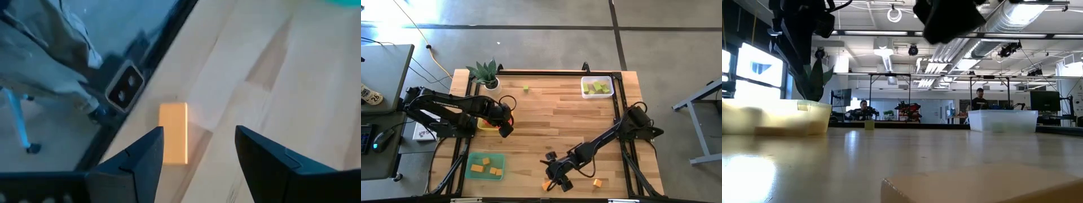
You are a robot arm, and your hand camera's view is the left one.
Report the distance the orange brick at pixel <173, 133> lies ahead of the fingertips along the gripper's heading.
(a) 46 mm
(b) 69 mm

b

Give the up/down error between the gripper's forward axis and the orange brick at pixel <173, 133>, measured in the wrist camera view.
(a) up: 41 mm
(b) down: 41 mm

b

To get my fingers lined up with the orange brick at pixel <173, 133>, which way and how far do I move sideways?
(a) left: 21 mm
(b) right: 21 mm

a

